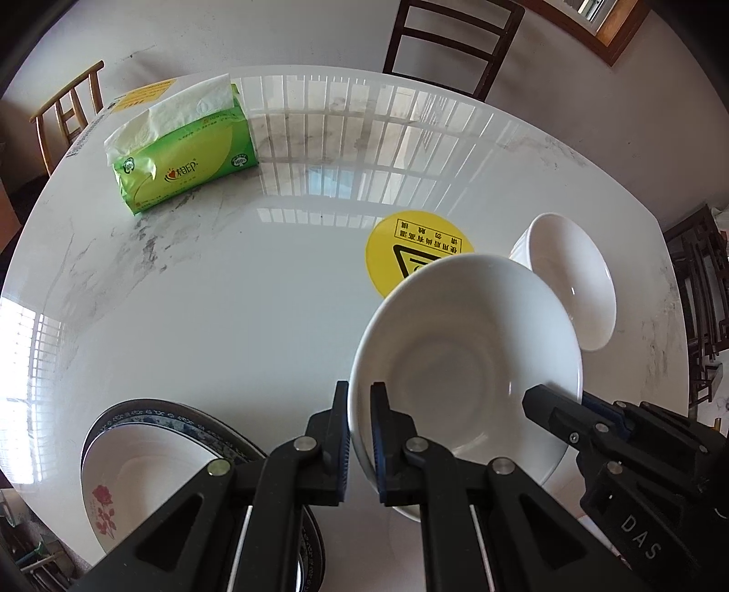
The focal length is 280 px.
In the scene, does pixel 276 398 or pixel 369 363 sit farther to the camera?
pixel 276 398

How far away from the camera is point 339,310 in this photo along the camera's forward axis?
199 millimetres

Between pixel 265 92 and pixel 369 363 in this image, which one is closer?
pixel 369 363

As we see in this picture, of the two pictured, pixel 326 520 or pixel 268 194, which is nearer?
pixel 326 520

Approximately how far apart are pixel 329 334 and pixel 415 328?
7.6cm

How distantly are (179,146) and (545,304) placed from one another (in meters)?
0.277

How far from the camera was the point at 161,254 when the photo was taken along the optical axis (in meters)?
0.192

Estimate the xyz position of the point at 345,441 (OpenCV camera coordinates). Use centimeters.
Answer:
(-0.5, 4.1, 8.4)

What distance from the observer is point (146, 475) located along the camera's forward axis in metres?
0.128

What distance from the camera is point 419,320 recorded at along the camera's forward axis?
0.134m

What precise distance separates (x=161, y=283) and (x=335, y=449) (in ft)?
0.655

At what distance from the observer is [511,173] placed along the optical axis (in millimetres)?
274

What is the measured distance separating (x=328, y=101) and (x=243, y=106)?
0.106 m

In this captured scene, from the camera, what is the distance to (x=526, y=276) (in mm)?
114

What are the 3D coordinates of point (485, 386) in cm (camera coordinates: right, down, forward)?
(7.6, 4.3, 15.3)

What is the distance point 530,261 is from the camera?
15.8 cm

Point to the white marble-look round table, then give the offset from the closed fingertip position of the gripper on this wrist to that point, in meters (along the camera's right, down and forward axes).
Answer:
(227, 296), offset (-0.098, -0.048, 0.060)

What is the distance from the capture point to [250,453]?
0.449 feet
